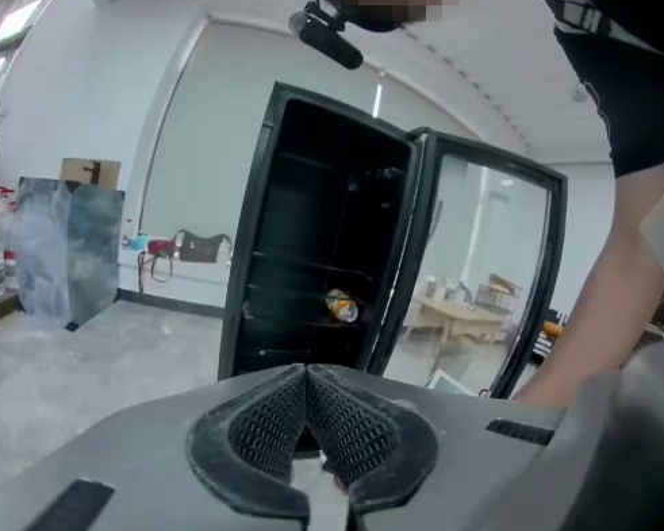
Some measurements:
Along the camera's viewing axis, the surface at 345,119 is 0.398m out.
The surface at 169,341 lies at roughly 0.886m from the camera.
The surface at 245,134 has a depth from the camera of 1.313m.
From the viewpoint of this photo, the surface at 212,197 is 1.344m away.
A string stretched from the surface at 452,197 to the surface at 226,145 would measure 1.559m.
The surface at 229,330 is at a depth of 0.377m.
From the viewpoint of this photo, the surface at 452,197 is 0.433m away.
